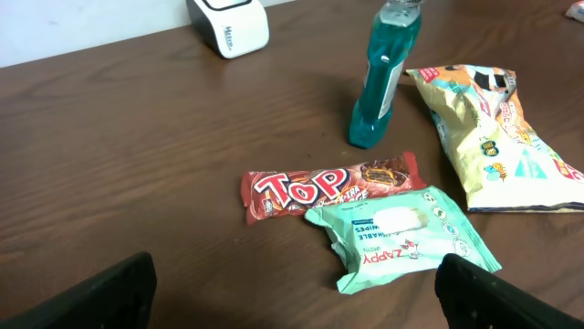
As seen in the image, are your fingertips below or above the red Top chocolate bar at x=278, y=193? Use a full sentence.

In the image, the fingertips are below the red Top chocolate bar at x=278, y=193.

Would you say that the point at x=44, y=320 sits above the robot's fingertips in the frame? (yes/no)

No.

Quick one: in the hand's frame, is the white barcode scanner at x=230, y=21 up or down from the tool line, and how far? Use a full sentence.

The up/down move of the end effector in its own frame that lines it up with the white barcode scanner at x=230, y=21 is 7.1 centimetres up.

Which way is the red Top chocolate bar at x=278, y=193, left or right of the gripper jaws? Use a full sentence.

Relative to the end effector, the red Top chocolate bar at x=278, y=193 falls on the left.

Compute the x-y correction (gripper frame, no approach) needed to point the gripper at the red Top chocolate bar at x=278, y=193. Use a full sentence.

In the gripper's own frame, pointing the fingers straight at the red Top chocolate bar at x=278, y=193 calls for a shift of 1.2 centimetres left and 6.2 centimetres down.

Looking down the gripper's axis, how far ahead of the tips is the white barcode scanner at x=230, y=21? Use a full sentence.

Projected onto the approach axis, the distance from the fingertips to the white barcode scanner at x=230, y=21 comes to 38.8 centimetres.

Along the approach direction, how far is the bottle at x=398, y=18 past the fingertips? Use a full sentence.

The approach depth from the fingertips to the bottle at x=398, y=18 is about 18.8 centimetres.

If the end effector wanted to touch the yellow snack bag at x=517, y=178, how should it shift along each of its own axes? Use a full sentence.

The hand-frame displacement from the fingertips to the yellow snack bag at x=517, y=178 is 18.6 centimetres right, 4.5 centimetres down and 14.3 centimetres forward.

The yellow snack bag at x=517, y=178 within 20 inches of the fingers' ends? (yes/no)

Yes.

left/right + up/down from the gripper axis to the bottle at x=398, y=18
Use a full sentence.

Aligning the claw with the bottle at x=398, y=18 in the gripper's own frame takes 8.3 centimetres right and 7.4 centimetres up.

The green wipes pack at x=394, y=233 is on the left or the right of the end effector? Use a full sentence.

Relative to the end effector, the green wipes pack at x=394, y=233 falls on the right.

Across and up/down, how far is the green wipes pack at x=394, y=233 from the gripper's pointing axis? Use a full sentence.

The alignment correction needed for the green wipes pack at x=394, y=233 in the gripper's frame is 7.5 centimetres right and 6.8 centimetres down.

